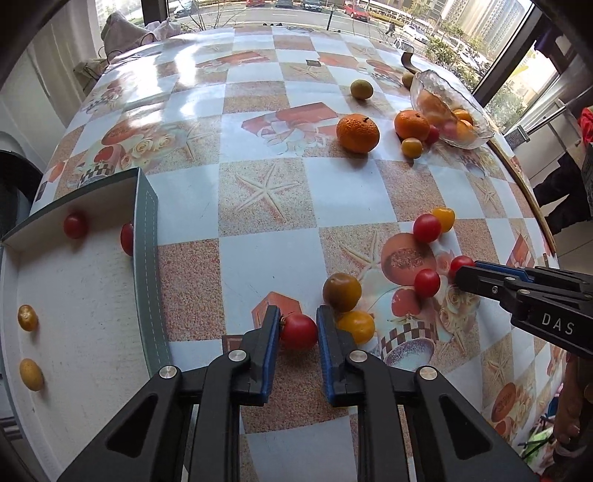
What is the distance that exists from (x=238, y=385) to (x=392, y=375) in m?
0.054

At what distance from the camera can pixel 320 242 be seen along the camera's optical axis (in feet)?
0.496

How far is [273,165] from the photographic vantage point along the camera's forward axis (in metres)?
0.167

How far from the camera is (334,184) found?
6.64 inches

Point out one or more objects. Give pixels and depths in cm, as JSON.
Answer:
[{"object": "brownish tomato", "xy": [341, 291], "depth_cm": 12.5}, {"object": "red cherry tomato", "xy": [298, 333], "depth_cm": 10.8}, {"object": "green-rimmed white tray", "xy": [145, 230], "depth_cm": 11.3}]

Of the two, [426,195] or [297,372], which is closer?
[297,372]

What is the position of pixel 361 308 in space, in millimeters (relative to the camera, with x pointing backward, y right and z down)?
(-141, 41, 35)

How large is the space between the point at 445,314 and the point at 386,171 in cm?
13.1

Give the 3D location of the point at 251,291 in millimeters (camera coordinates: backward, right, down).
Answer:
(-135, -28, 23)

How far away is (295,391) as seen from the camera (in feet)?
0.391

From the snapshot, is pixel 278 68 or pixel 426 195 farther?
pixel 278 68

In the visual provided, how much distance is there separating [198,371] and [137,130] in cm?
22.9

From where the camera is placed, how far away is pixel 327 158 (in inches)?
6.95

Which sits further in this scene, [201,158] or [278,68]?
[278,68]

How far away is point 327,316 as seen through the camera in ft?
0.353

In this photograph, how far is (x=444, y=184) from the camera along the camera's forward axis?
19.2cm

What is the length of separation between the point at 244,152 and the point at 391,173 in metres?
0.128

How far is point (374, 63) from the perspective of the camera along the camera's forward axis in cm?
27.2
